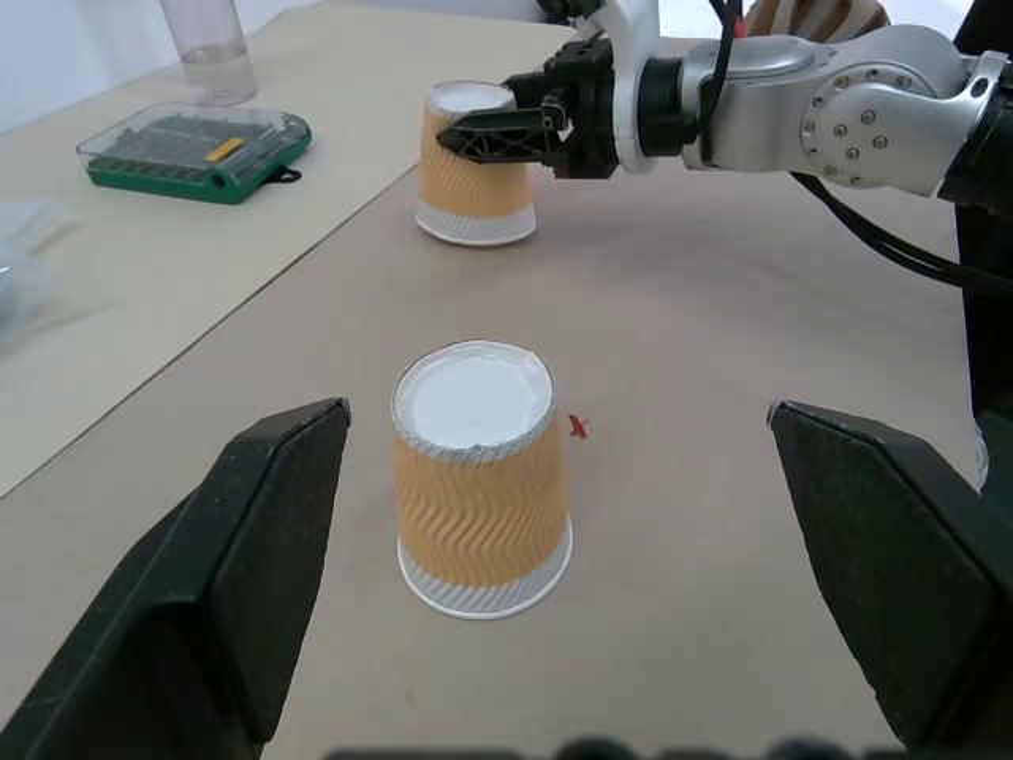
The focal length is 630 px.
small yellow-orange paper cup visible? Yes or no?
yes
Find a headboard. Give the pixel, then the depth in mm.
not visible
